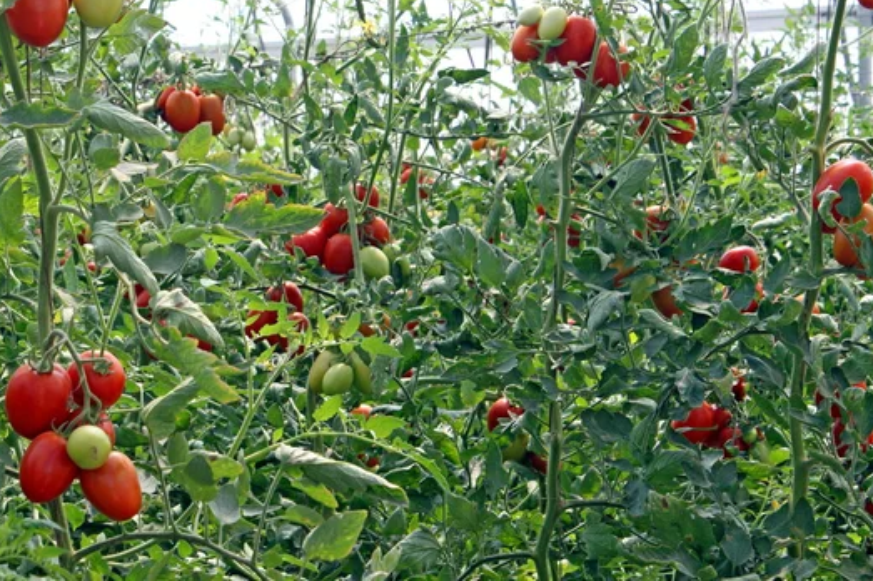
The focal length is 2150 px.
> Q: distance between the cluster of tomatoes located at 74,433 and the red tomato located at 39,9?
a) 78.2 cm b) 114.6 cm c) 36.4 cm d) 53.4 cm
c) 36.4 cm
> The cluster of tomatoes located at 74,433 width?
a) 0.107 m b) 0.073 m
a) 0.107 m
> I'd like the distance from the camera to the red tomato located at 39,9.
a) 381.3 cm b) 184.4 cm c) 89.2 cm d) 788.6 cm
b) 184.4 cm
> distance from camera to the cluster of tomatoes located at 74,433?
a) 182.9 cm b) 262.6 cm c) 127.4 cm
a) 182.9 cm
